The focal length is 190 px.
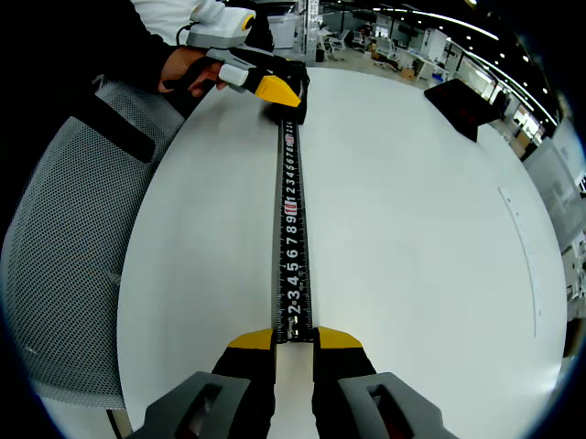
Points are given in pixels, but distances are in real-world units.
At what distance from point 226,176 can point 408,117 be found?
302 millimetres

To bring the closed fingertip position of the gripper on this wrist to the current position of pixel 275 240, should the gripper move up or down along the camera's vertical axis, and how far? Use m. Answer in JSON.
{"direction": "up", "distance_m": 0.055}

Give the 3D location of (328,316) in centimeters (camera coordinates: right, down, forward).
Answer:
(2.3, 6.1, 12.8)

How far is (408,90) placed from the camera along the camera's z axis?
313mm

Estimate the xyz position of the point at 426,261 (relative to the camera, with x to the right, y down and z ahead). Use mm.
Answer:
(117, 26, 144)

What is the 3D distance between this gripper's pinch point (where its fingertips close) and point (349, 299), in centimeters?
3.8

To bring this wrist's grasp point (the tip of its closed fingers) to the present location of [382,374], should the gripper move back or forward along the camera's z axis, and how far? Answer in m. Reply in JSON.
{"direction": "back", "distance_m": 0.073}

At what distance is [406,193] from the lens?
174 millimetres

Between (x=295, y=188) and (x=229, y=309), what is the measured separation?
11.1cm

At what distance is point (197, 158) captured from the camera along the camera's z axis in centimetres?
19.7

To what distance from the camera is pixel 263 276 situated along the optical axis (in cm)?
14.1

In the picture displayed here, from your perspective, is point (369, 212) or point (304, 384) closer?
point (304, 384)

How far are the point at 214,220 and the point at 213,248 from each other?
0.026m

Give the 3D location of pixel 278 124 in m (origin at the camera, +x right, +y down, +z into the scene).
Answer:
(-0.021, -0.134, 0.216)

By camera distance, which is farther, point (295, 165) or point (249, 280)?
point (295, 165)

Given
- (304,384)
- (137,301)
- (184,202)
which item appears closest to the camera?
(304,384)

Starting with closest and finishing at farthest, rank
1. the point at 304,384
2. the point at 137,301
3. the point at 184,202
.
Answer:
the point at 304,384 < the point at 137,301 < the point at 184,202

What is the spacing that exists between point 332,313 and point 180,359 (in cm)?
12.8

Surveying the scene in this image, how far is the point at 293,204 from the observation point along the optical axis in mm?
153

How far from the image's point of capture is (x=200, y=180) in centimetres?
18.2

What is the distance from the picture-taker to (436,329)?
117 millimetres

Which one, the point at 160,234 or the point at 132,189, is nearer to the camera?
the point at 160,234

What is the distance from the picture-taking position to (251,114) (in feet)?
0.766

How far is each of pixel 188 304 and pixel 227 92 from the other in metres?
0.354

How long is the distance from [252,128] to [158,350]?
0.264m

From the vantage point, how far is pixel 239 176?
18.2 cm

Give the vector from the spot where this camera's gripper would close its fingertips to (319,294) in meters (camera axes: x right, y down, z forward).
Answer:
(0.013, -0.016, 0.010)
